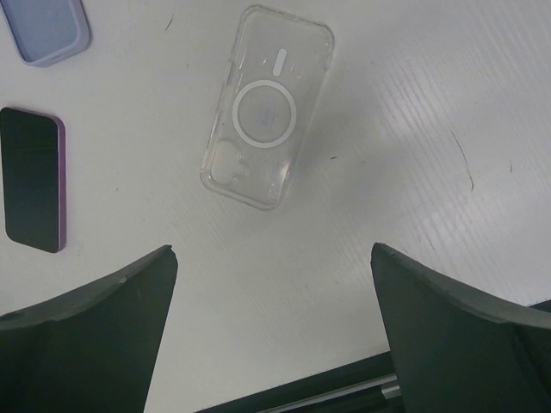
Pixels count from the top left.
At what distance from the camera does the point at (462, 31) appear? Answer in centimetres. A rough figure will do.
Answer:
24 cm
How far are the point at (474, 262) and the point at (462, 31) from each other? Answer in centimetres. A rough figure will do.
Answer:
18 cm
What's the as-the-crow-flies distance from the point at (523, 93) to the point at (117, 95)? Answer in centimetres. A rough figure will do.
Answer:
33 cm
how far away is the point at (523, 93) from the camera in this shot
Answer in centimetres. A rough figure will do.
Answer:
24 cm
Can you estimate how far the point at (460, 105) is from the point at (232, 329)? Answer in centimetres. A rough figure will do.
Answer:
29 cm
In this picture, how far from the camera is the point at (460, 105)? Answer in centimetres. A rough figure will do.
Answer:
25 cm
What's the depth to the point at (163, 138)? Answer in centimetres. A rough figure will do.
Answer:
31 cm
